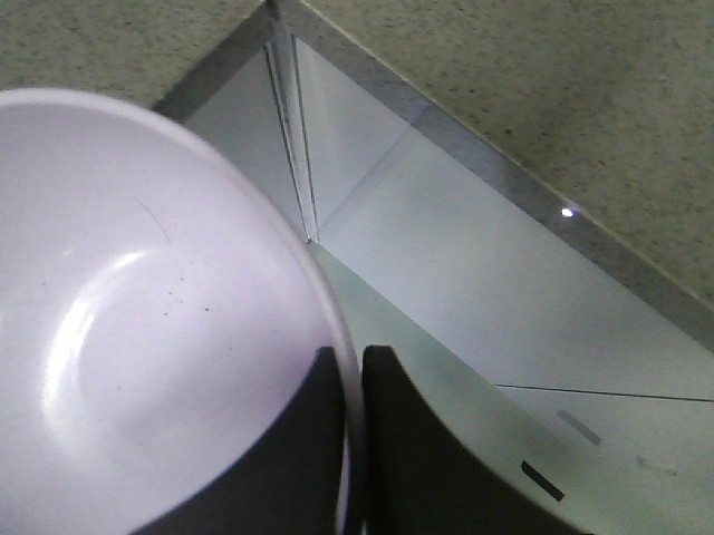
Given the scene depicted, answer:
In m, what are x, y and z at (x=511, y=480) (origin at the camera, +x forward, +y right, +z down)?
(1.003, 0.279, 0.416)

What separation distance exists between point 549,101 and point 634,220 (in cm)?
8.2

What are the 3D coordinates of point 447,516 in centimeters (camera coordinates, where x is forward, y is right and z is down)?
(6.1, 1.0, 2.9)

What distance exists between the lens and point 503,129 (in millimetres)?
319

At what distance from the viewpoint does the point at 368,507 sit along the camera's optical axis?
0.326 ft

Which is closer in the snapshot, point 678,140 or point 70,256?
point 70,256

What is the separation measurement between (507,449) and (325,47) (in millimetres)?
904

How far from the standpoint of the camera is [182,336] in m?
0.16

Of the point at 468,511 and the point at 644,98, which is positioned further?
the point at 644,98

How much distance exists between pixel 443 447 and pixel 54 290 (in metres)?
0.13

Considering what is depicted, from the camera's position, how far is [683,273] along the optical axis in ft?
0.97

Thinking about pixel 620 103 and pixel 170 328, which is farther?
pixel 620 103

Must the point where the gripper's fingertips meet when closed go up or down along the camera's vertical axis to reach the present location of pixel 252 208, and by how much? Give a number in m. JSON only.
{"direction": "up", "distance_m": 0.040}

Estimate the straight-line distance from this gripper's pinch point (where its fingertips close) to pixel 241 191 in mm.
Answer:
52

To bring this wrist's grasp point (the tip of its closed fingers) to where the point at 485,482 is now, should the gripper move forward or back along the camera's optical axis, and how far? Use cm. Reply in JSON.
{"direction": "back", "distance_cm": 5.0}

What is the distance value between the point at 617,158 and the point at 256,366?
250mm

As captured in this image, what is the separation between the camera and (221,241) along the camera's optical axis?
0.487 ft

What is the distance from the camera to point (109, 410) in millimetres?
164

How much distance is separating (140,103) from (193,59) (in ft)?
0.14

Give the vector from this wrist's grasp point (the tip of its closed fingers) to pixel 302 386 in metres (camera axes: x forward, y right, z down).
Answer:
(-0.023, -0.009, -0.006)

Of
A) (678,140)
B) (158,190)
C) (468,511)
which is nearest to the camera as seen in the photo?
(468,511)

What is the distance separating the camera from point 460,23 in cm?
33.8

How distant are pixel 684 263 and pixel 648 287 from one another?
23mm

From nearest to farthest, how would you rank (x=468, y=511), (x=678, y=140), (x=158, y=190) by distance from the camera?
(x=468, y=511)
(x=158, y=190)
(x=678, y=140)

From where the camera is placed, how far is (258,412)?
0.507 feet

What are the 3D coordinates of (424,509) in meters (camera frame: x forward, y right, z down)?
(0.063, 0.008, 0.029)

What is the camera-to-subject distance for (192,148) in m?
0.12
